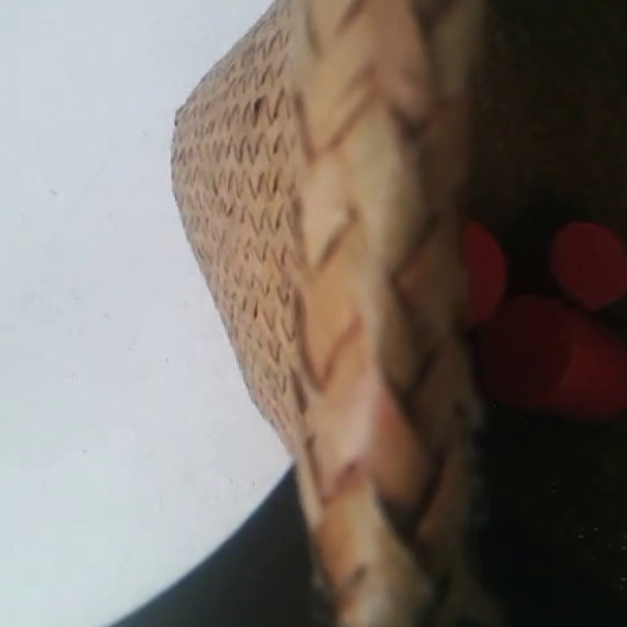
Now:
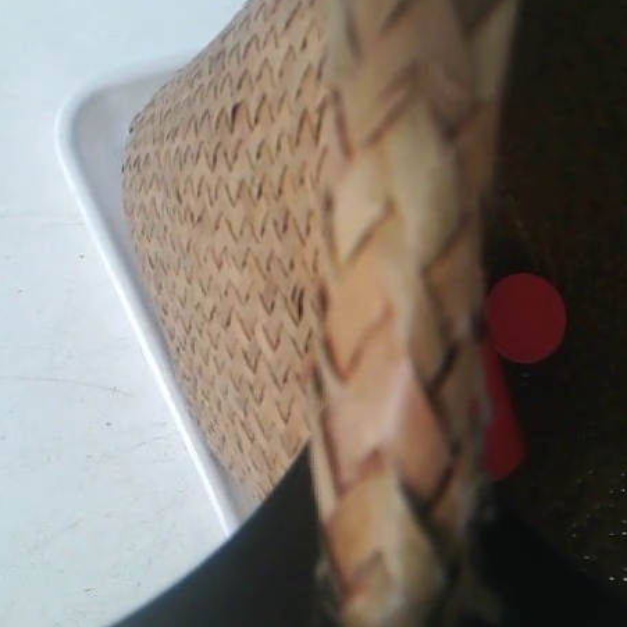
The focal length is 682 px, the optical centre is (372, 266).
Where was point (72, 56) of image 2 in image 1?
out of view
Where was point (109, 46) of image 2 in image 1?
out of view
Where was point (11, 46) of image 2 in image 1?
out of view
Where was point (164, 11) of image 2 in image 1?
out of view
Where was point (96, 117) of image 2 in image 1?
out of view
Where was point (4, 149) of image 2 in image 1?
out of view
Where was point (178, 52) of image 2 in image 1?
out of view
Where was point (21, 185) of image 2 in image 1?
out of view
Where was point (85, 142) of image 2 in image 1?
out of view
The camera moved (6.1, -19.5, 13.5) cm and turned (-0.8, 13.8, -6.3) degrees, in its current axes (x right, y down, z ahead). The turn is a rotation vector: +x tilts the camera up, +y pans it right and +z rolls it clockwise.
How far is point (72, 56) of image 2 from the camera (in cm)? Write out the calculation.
In image 1: out of view, so can't triangulate
Depth ~ 31.4 cm
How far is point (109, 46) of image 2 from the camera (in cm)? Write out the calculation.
In image 1: out of view, so can't triangulate
Depth ~ 32.2 cm
